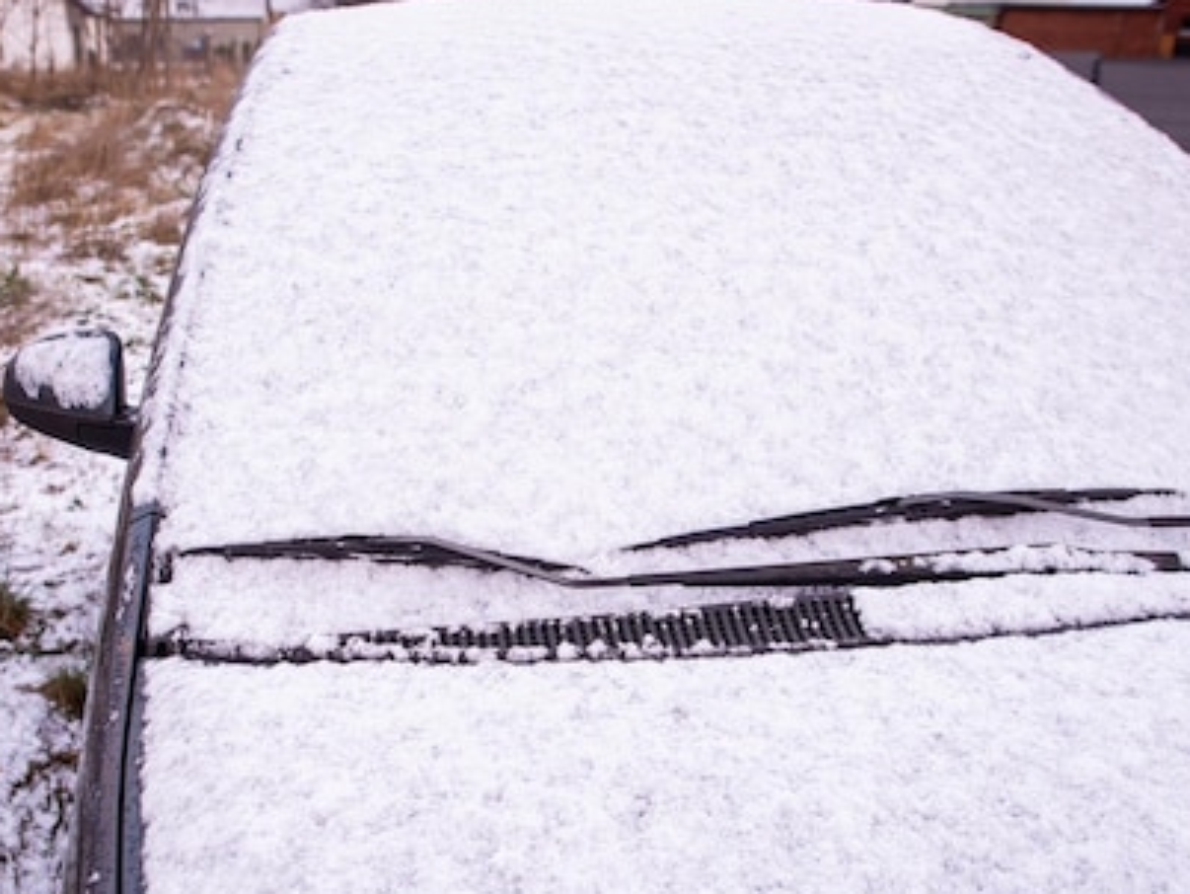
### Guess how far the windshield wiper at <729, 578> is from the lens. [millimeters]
about 1008 mm

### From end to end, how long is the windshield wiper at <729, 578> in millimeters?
about 780 mm

